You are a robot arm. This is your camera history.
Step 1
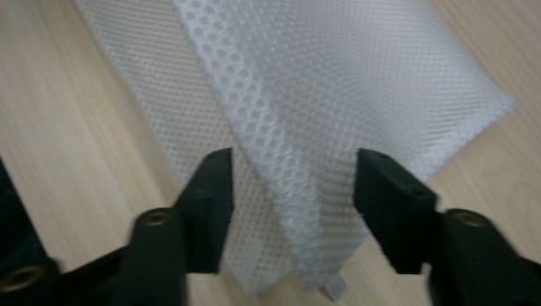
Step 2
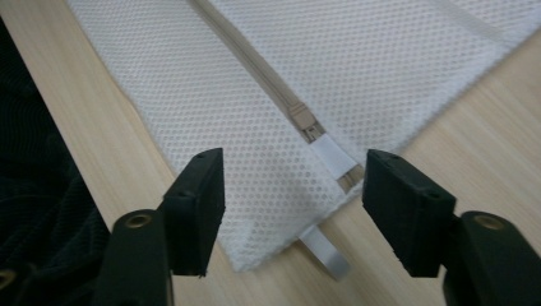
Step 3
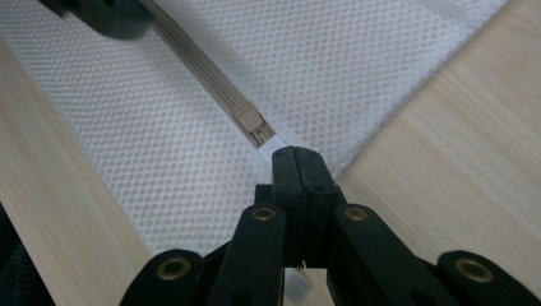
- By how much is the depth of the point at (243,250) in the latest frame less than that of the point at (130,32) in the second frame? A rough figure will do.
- 143 mm
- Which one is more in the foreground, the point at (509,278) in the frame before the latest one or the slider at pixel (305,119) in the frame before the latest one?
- The point at (509,278) in the frame before the latest one
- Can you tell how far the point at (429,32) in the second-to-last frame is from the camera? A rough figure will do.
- 168 mm
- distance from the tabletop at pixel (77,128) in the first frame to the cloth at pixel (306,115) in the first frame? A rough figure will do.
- 131 mm
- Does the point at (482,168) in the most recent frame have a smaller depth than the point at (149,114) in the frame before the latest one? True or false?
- True
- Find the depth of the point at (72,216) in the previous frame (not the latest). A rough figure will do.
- 192 mm
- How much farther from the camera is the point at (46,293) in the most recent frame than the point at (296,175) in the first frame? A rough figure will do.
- 50 mm
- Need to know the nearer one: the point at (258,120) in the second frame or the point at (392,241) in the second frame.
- The point at (392,241) in the second frame
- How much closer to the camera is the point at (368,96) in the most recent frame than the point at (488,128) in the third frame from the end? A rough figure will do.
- 47 mm
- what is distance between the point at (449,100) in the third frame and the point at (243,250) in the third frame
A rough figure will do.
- 133 mm
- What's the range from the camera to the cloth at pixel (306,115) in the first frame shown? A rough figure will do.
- 98 mm
